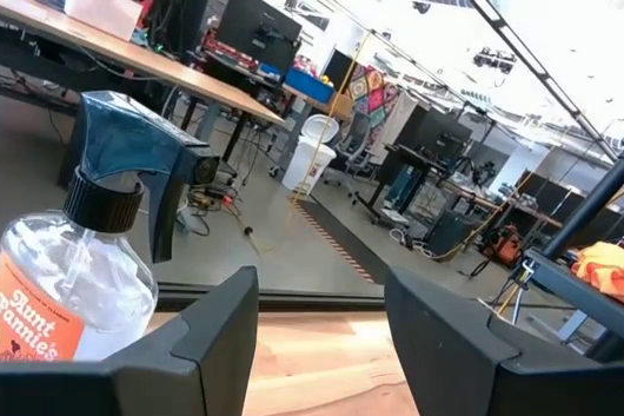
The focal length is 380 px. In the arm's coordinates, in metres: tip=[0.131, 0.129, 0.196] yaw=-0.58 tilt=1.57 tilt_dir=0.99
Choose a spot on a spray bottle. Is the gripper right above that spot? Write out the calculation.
Spray bottle: pixel (62, 294)
Where the gripper would land: below the image
Gap right in the image ≈ -0.083 m
Gap up in the image ≈ 0.052 m
Image right, in the arm's axes = (cos(yaw), sin(yaw)) = (cos(-0.58), sin(-0.58)) = (0.836, -0.548)
Image up, in the arm's axes = (-sin(yaw), cos(yaw)) = (0.548, 0.836)
Move = gap right × image right + gap up × image up = -0.083 × (0.836, -0.548) + 0.052 × (0.548, 0.836) = (-0.041, 0.089) m
Goal = tip + move = (0.131, 0.129) + (-0.041, 0.089) = (0.090, 0.218) m
Distance to move = √((-0.041)² + 0.089²) = 0.098 m
Lined up (within 0.02 m)? 0.098 ≥ 0.02, so no
